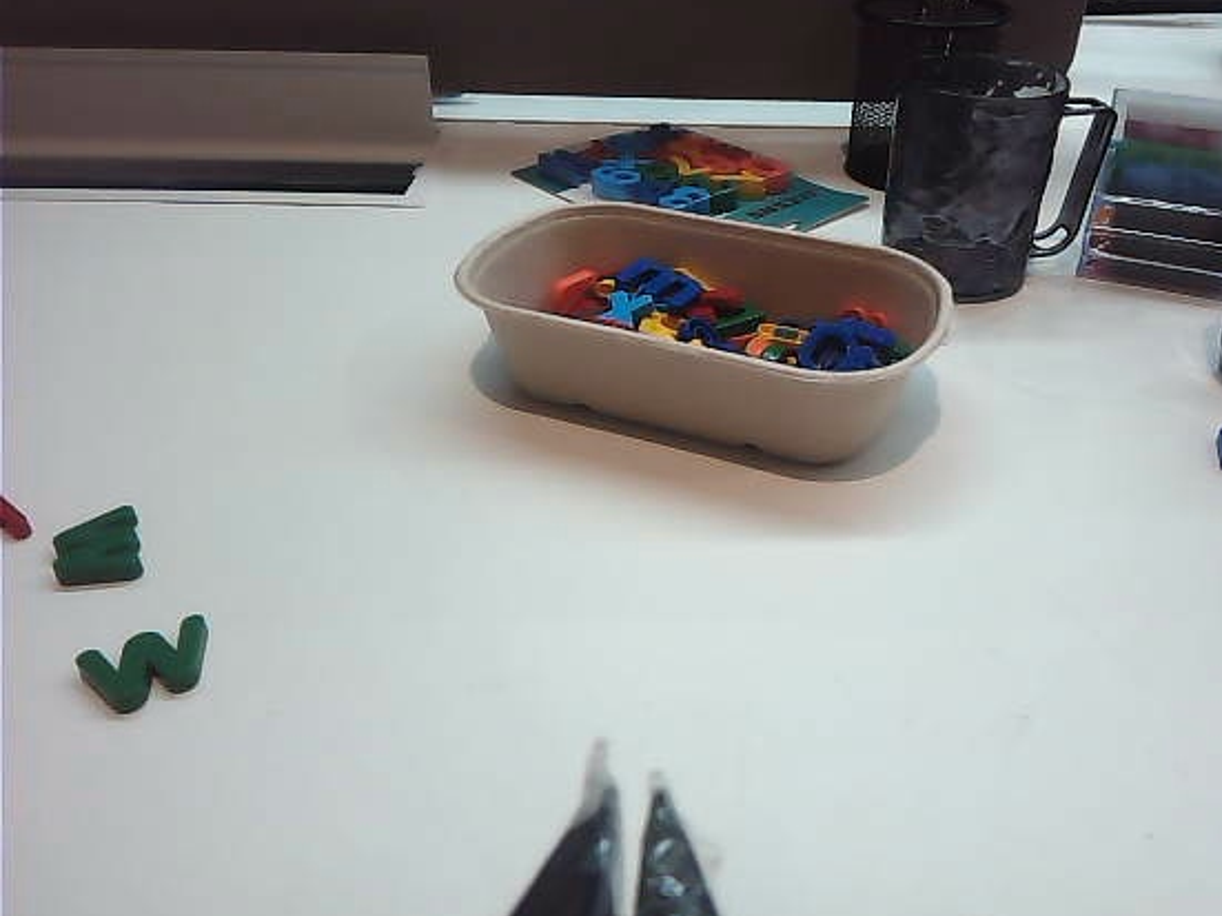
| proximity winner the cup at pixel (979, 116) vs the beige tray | The beige tray. |
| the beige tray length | 0.17 m. |
